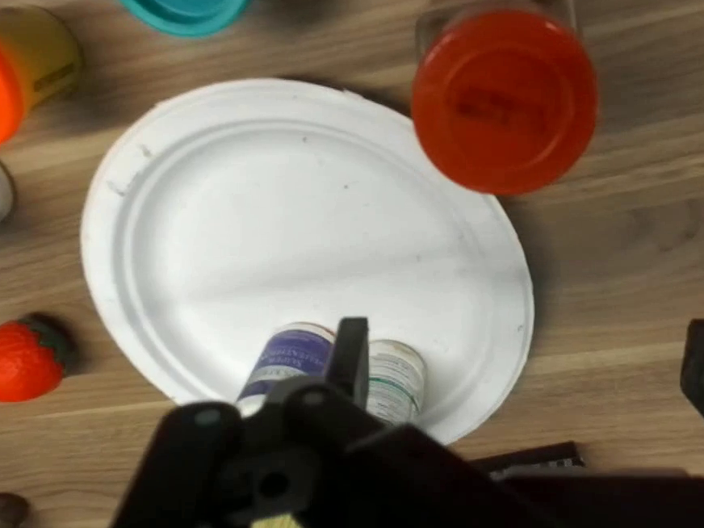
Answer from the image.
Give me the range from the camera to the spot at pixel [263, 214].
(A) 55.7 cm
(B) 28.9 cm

(B) 28.9 cm

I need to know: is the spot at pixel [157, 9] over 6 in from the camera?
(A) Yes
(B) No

(A) Yes

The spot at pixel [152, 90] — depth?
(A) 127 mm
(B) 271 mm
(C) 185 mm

(B) 271 mm

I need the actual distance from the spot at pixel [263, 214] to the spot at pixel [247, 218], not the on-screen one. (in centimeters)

0.9 cm.

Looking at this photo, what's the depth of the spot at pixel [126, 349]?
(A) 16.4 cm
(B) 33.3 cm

(B) 33.3 cm

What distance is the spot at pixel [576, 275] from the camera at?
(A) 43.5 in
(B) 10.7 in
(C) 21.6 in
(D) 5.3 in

(B) 10.7 in

